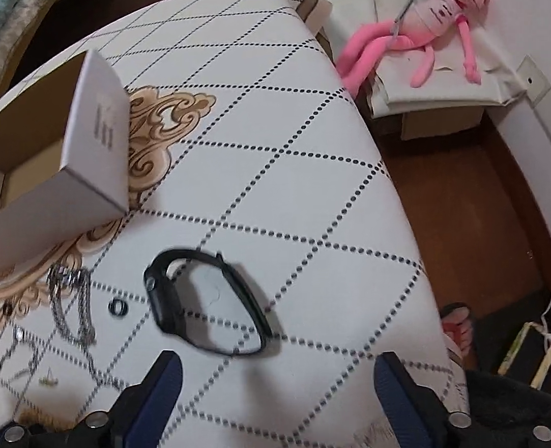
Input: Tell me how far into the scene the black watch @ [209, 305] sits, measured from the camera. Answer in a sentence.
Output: Measured from the camera, the black watch @ [209, 305] is 17.6 cm away.
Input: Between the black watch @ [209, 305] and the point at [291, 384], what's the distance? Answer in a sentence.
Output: The straight-line distance between the black watch @ [209, 305] and the point at [291, 384] is 6.6 cm.
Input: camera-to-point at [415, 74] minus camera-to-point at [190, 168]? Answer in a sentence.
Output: The depth offset of the point at [415, 74] relative to the point at [190, 168] is 31.3 cm.
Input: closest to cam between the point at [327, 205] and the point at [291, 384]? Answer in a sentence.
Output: Of the point at [327, 205] and the point at [291, 384], the shallower in depth is the point at [291, 384].
